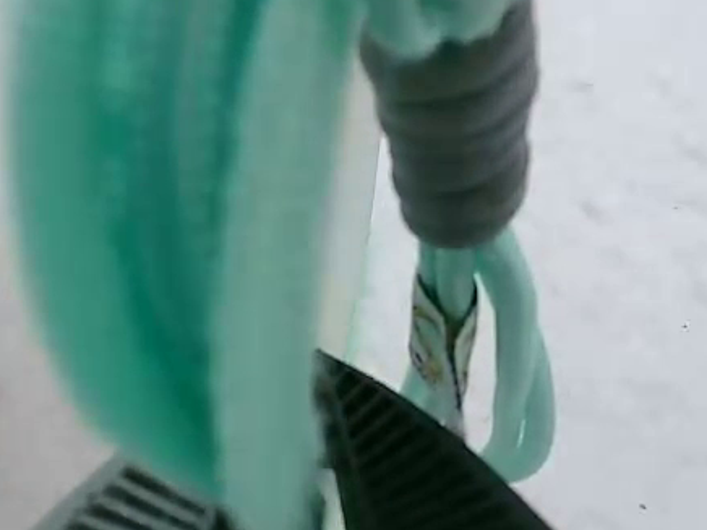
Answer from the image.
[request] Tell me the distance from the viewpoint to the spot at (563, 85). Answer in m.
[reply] 0.255 m
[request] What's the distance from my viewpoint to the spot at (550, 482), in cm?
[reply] 21.5 cm
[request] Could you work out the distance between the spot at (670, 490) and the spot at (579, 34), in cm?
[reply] 15.1 cm
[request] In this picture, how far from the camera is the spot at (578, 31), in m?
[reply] 0.262 m
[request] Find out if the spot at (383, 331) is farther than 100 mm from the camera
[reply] yep
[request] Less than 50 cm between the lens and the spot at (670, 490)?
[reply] yep
